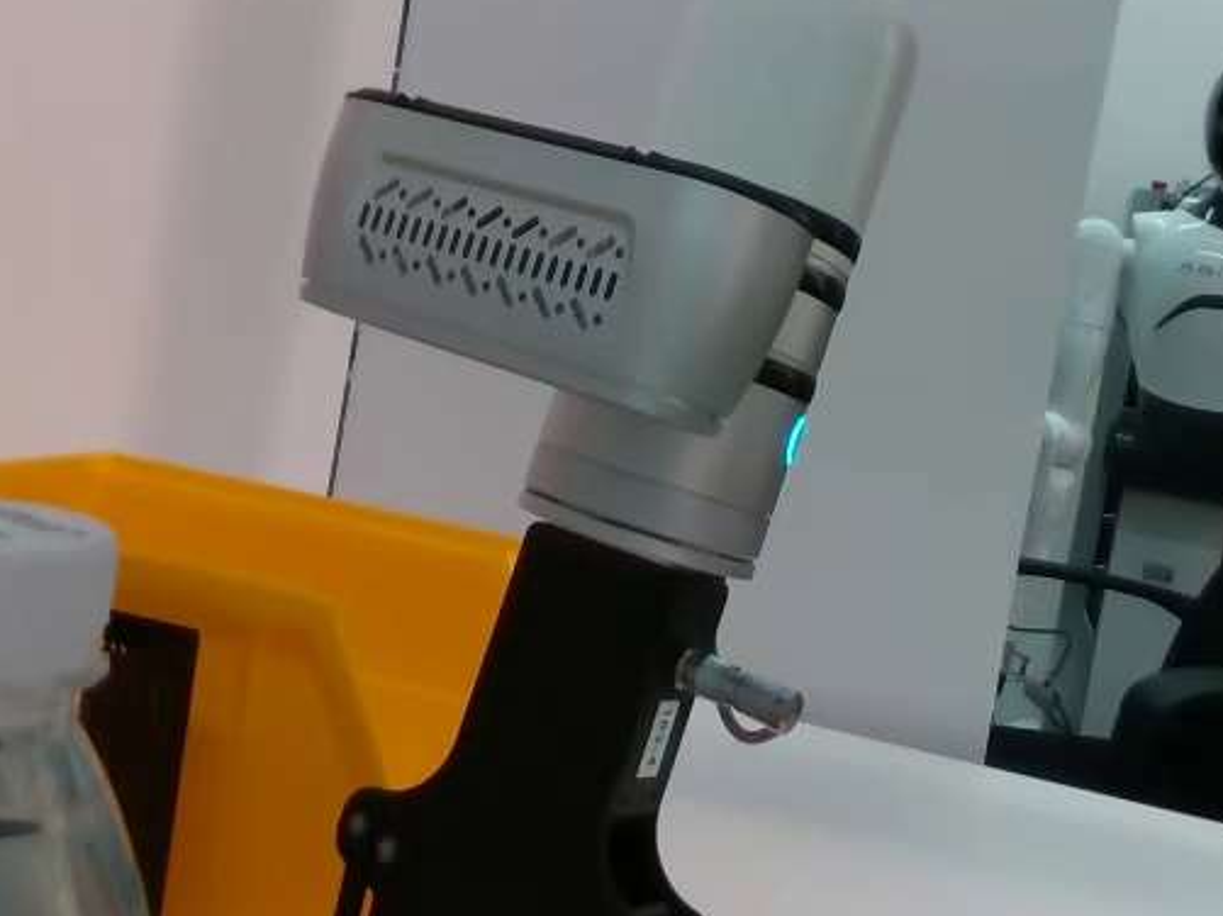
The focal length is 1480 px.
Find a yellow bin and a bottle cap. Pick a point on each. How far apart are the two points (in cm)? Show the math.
Yellow bin: pixel (237, 593), depth ≈ 42.0 cm
Bottle cap: pixel (45, 559), depth ≈ 18.4 cm
Difference across the image ≈ 7.0 cm
Depth difference = 42.0 - 18.4 = 23.6 cm
Distance = √(difference across the image² + depth difference²) = √(7.0² + 23.6²) = 24.6 cm
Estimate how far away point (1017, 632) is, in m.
2.31
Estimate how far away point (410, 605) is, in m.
0.54
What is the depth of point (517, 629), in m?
0.34
